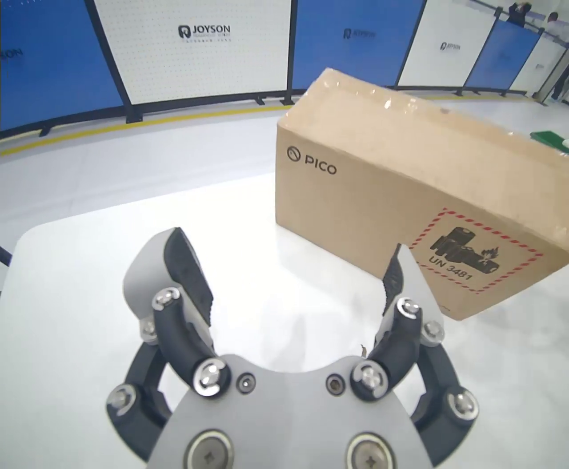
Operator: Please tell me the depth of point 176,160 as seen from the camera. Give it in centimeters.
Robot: Its depth is about 151.0 cm.
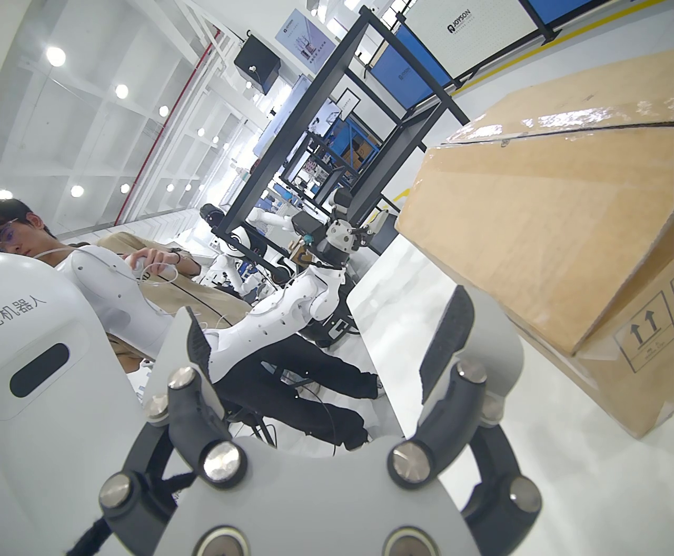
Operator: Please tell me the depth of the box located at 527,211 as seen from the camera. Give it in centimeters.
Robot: Its depth is about 16.8 cm.
